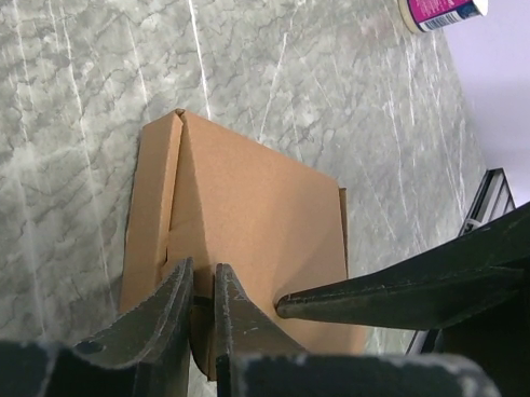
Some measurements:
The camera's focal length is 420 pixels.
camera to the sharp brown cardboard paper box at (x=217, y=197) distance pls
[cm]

Around 17.1 centimeters

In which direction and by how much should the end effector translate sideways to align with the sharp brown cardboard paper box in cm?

Right: 0.4 centimeters

